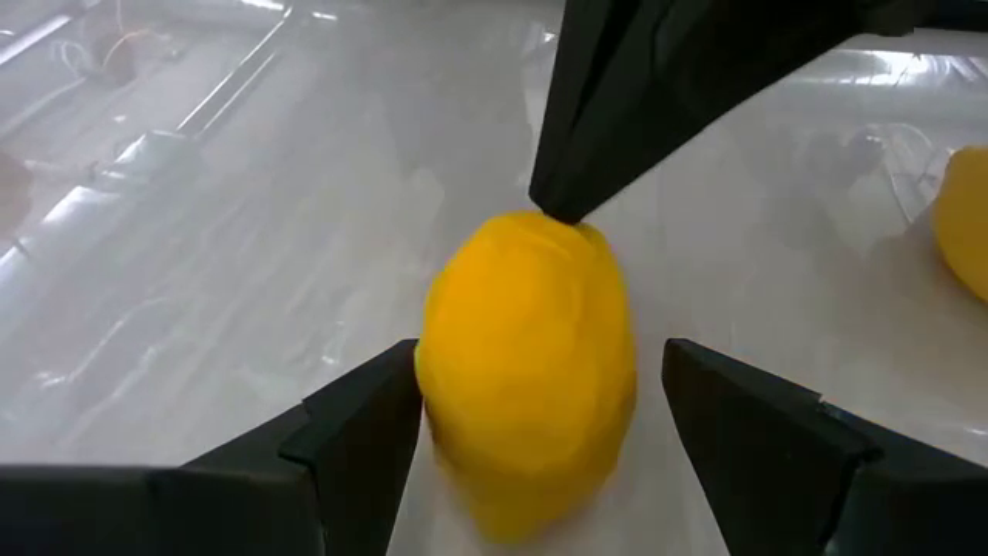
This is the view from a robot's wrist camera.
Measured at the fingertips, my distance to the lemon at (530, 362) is 2.7 cm.
